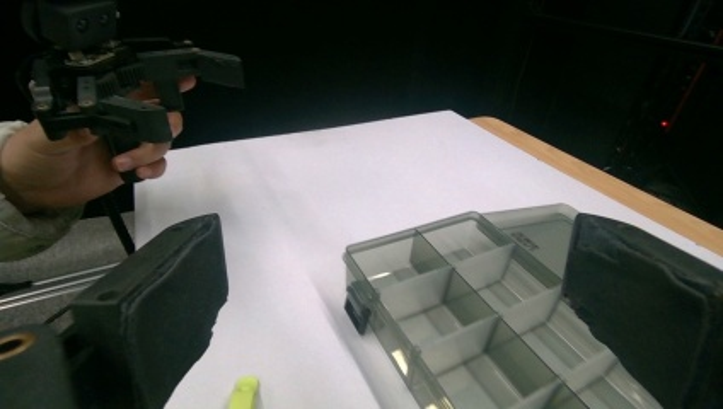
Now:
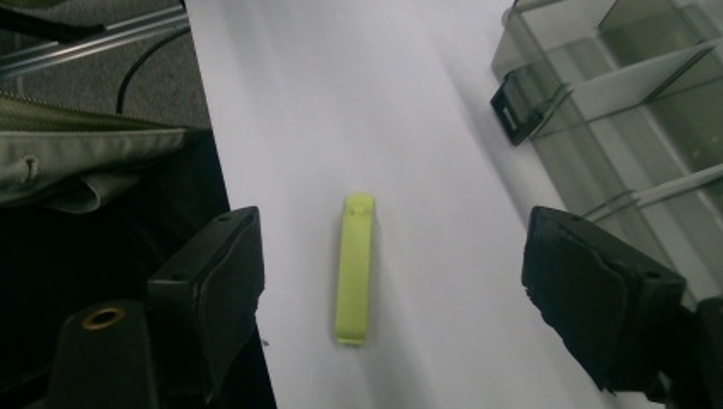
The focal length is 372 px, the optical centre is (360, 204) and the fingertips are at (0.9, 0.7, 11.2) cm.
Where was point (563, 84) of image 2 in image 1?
[374, 289]
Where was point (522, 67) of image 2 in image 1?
[354, 282]
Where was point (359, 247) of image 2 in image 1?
out of view
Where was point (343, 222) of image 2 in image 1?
[230, 398]
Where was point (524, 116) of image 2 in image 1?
[359, 311]
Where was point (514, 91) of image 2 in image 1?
[352, 296]
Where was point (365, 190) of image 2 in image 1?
[252, 375]
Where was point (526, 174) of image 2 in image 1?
[373, 357]
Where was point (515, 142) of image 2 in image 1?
[361, 331]
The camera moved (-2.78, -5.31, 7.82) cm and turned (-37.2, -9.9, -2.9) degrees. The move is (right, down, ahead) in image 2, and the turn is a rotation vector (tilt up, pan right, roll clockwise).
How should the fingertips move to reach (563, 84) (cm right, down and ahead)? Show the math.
Match in image 1: (374, 289)
Lens distortion: small
With the camera's turn undone = (374, 289) rotated by (37.2, 9.9, 2.9) degrees = (447, 37)
Parallax in x = 447 - 563 = -116 px
Pixels from centre = 447 - 360 = 87 px
Depth = (focal length * move right - pixels from centre * move ahead) / parallax = (372 * (-2.78) - 87 * 7.82) / (-116) = (-1034.16 - 680.34) / (-116) = -1714.5 / (-116) = 14.8 cm
Right of the camera = (x - centre x) * depth / focal length = (563 - 360) * 14.8 / 372 = 8.1 cm
Down from the camera = (y - centre y) * depth / focal length = (84 - 204) * 14.8 / 372 = -4.8 cm
Offset = (right, down, depth) - fingertips = (8.1, -4.8, 14.8) - (0.9, 0.7, 11.2) = (7.2, -5.5, 3.6) cm
Between the fingers? no
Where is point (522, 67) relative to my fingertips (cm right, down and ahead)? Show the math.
Match in image 1: (354, 282)
Lens distortion: small
With the camera's turn undone = (354, 282) rotated by (37.2, 9.9, 2.9) degrees = (426, 28)
Parallax in x = 426 - 522 = -96 px
Pixels from centre = 426 - 360 = 66 px
Depth = (focal length * move right - pixels from centre * move ahead) / parallax = (372 * (-2.78) - 66 * 7.82) / (-96) = (-1034.16 - 516.12) / (-96) = -1550.28 / (-96) = 16.1 cm
Right of the camera = (x - centre x) * depth / focal length = (522 - 360) * 16.1 / 372 = 7.0 cm
Down from the camera = (y - centre y) * depth / focal length = (67 - 204) * 16.1 / 372 = -5.9 cm
Offset = (right, down, depth) - fingertips = (7.0, -5.9, 16.1) - (0.9, 0.7, 11.2) = (6.1, -6.6, 4.9) cm
Between the fingers? no
